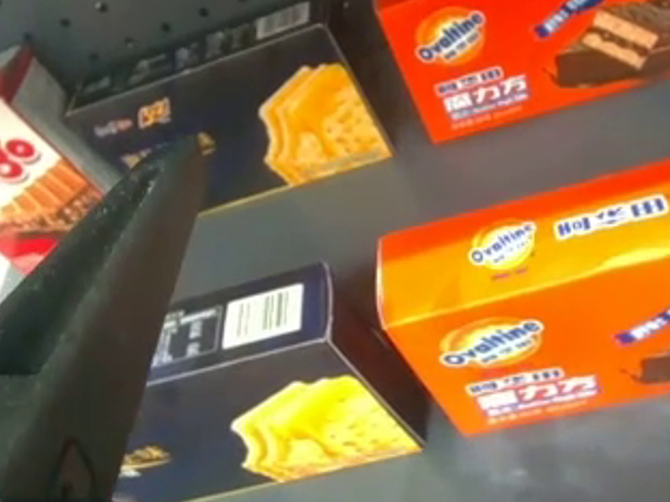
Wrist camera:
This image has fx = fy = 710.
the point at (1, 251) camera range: 19.3 inches
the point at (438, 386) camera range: 10.9 inches
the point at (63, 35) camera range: 16.4 inches
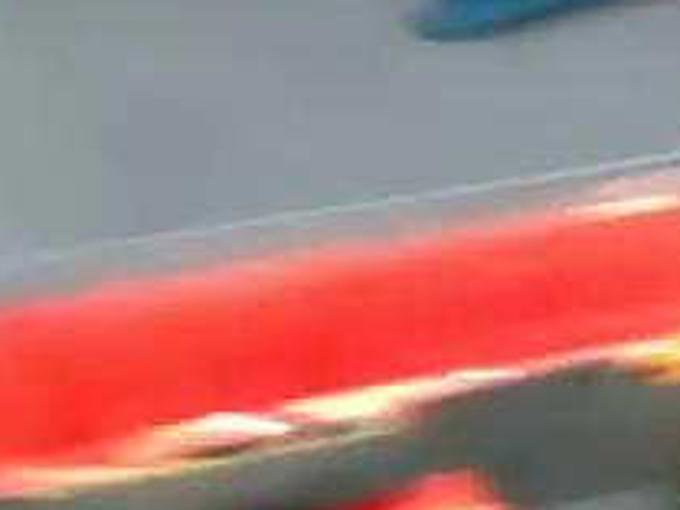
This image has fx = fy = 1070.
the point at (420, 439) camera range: 27.5 inches
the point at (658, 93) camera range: 11.6 inches
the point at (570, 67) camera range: 11.8 inches
